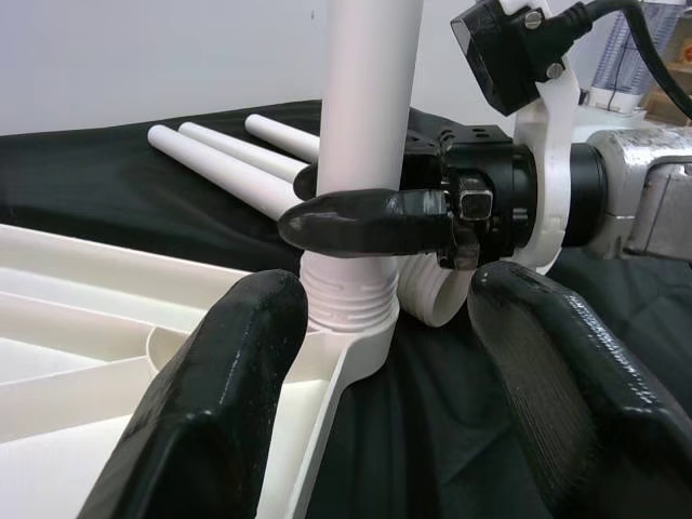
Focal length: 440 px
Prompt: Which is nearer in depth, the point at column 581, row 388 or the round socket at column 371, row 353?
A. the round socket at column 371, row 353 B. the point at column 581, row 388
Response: B. the point at column 581, row 388

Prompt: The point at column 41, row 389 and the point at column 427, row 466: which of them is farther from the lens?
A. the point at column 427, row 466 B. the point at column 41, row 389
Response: A. the point at column 427, row 466

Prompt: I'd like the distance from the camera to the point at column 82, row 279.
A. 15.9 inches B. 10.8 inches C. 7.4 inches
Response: B. 10.8 inches

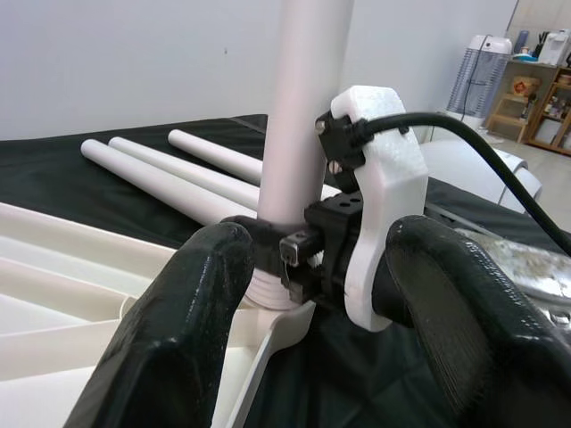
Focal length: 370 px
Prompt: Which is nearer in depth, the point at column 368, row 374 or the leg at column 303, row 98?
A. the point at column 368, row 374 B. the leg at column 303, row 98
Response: B. the leg at column 303, row 98

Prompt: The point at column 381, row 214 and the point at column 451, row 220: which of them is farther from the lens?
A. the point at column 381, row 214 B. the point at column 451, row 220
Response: B. the point at column 451, row 220

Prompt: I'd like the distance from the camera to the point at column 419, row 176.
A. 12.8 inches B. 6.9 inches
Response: B. 6.9 inches

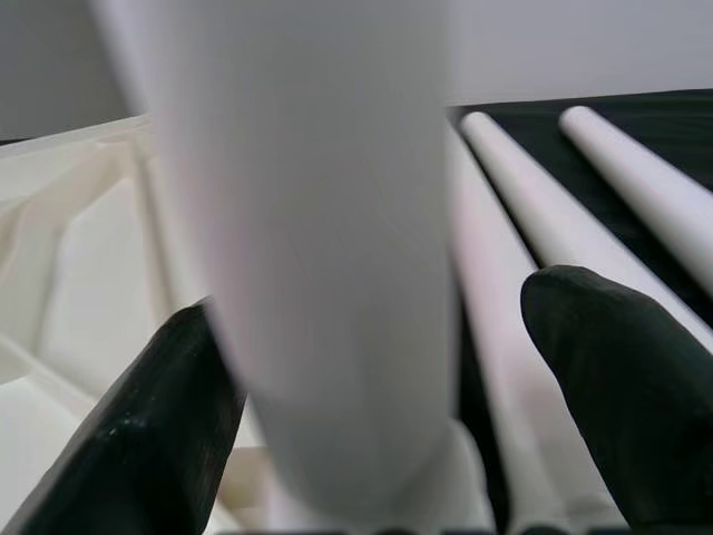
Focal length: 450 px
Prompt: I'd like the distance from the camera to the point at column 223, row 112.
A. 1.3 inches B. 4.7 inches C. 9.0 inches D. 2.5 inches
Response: D. 2.5 inches

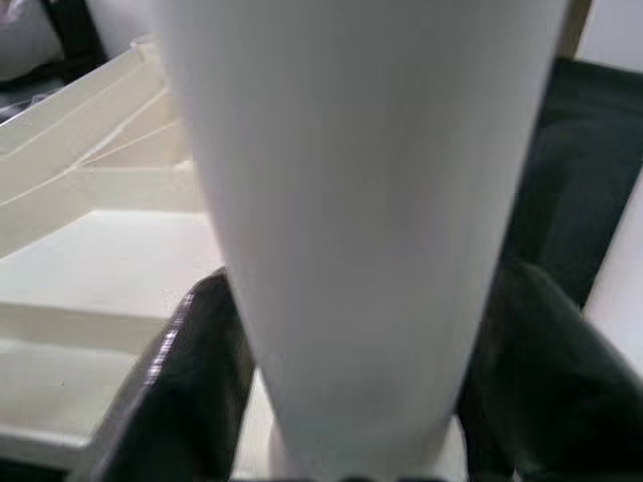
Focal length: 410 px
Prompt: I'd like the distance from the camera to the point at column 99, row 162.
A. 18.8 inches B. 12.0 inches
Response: B. 12.0 inches

